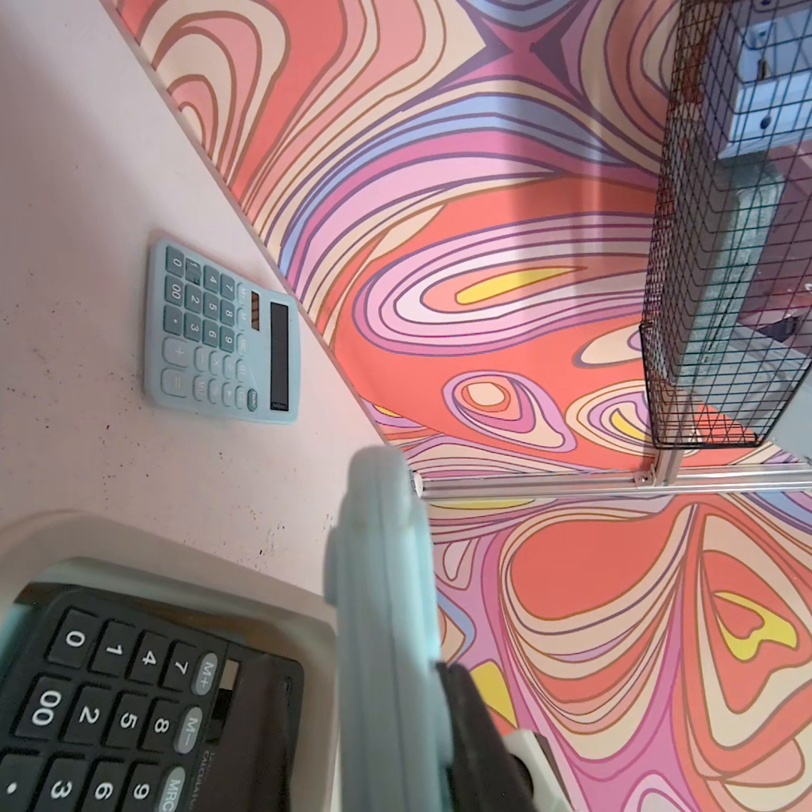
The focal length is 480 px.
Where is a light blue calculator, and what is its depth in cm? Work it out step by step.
Location: (223, 358)
Edge pixels: (218, 416), (228, 269)
Apparent span = sqrt((228 - 218)**2 + (416 - 269)**2) = 147 px
True span ~ 11.9 cm
Distance from the camera = focal length * true span / apparent span = 480 * 11.9 / 147 = 38.9 cm
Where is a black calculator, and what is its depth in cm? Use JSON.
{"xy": [95, 732], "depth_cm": 17.9}
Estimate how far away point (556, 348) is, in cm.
64.0
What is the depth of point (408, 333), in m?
0.637
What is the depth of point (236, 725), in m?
0.072
